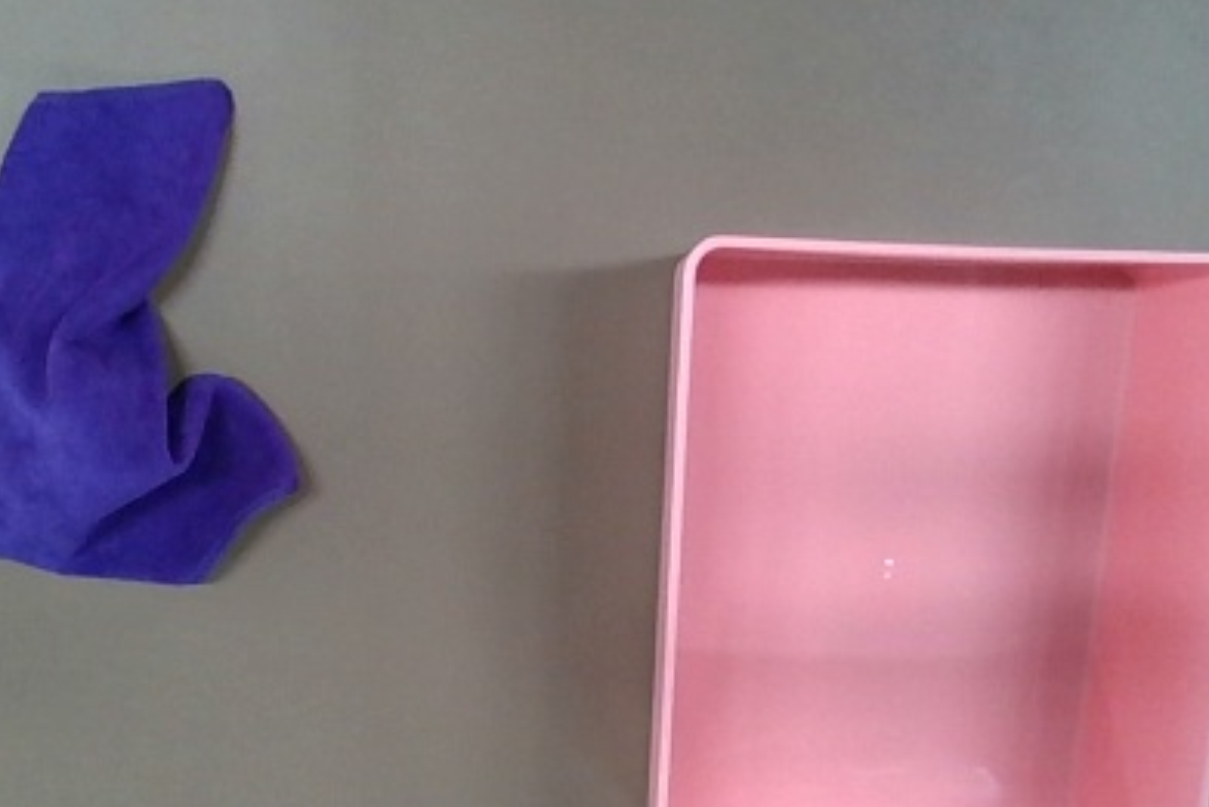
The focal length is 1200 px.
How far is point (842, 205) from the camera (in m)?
0.557
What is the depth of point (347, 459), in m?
0.576
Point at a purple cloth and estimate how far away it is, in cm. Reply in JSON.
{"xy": [106, 341], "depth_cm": 55.0}
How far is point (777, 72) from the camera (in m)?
0.545
